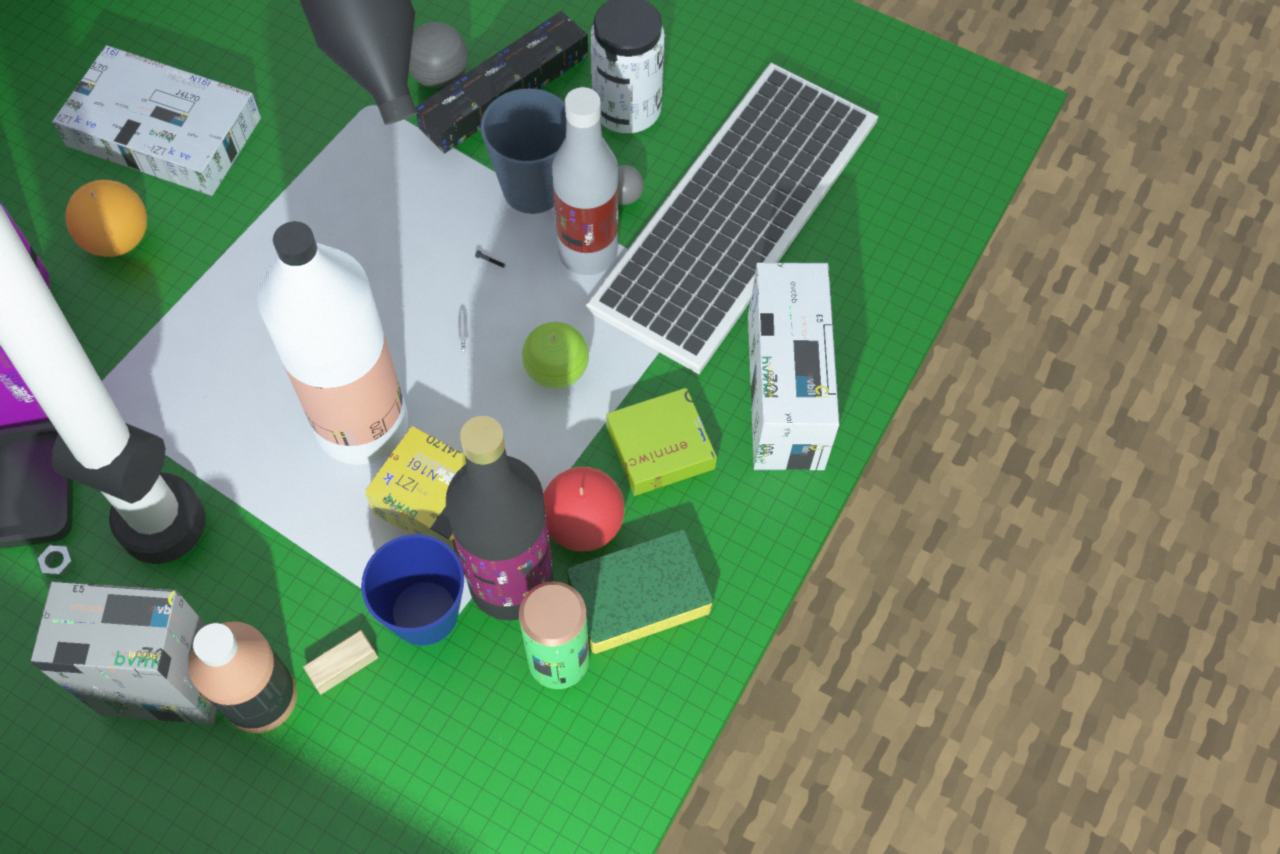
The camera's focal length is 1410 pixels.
estimated 3D distance, the jar located at x=627, y=64 to the box located at x=122, y=651 = 0.72 m
the jar located at x=627, y=64 depth (from camera) = 1.37 m
camera range to the box located at x=122, y=651 = 1.06 m
nearer the camera, pixel x=871, y=499 or pixel x=279, y=675 = pixel x=279, y=675
less depth (pixel x=1230, y=237 vs pixel x=777, y=80) = pixel x=777, y=80
